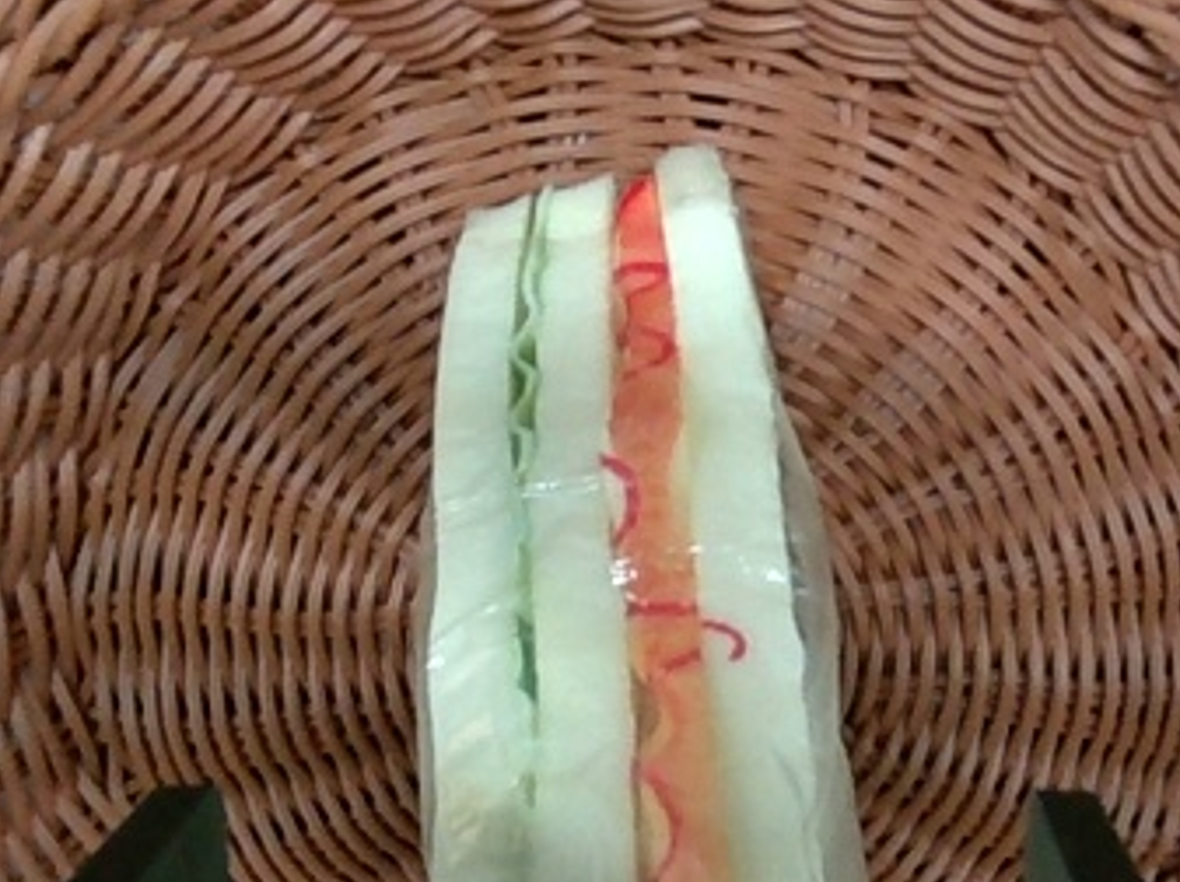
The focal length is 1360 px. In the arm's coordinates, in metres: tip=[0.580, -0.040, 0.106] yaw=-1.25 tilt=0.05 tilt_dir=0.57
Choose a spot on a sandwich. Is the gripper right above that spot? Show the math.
Sandwich: pixel (635, 715)
Where the gripper would land: (636, 813)
Error right in the image ≈ 0.000 m
Error up in the image ≈ 0.009 m
Image right, in the arm's axes = (cos(yaw), sin(yaw)) = (cos(-1.25), sin(-1.25)) = (0.315, -0.949)
Image up, in the arm's axes = (-sin(yaw), cos(yaw)) = (0.949, 0.315)
Move = error right * image right + error up * image up = 0.000 * (0.315, -0.949) + 0.009 * (0.949, 0.315) = (0.009, 0.003) m
Goal = tip + move = (0.580, -0.040) + (0.009, 0.003) = (0.589, -0.037) m
Length of the move = sqrt(0.009^2 + 0.003^2) = 0.009 m
Lined up (within 0.02 m)? 0.009 < 0.02, so yes
